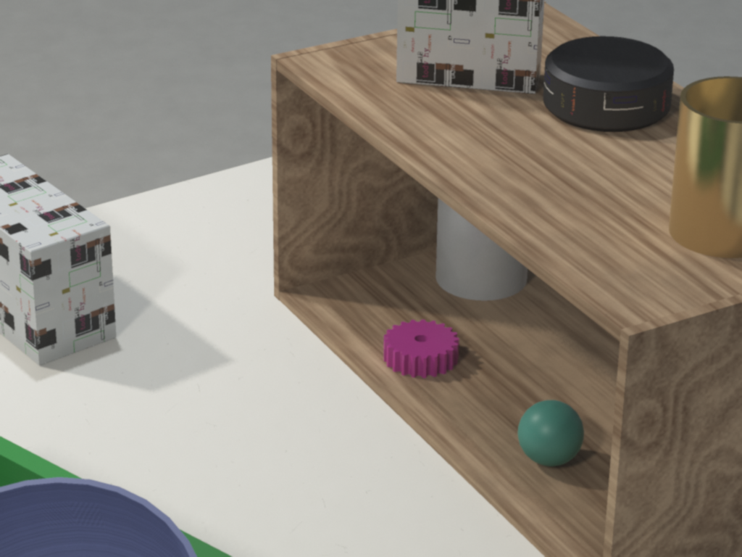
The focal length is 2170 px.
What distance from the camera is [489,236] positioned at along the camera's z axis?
4.268ft

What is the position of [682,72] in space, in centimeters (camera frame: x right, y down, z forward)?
(59.5, -39.4, 414.3)

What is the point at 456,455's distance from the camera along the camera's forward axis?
4.647 ft

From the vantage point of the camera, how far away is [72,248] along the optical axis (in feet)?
4.913

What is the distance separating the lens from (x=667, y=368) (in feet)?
3.985

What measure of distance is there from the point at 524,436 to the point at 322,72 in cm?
29.5

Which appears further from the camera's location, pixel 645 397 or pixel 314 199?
pixel 314 199

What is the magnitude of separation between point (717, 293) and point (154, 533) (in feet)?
1.226

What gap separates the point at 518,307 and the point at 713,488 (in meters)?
0.335

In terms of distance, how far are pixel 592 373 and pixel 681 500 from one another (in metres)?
0.246

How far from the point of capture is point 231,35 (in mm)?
4272

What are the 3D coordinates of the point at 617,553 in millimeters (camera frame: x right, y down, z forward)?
(143, 160, 1263)

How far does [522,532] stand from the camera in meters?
1.352

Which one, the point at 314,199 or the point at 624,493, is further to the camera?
the point at 314,199

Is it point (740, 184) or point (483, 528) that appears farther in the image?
point (483, 528)

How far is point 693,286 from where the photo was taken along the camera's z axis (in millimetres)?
1237

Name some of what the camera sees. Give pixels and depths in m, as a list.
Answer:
- box (51,268): 1.493 m
- gear (421,348): 1.501 m

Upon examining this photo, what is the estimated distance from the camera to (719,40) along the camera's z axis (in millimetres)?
4276
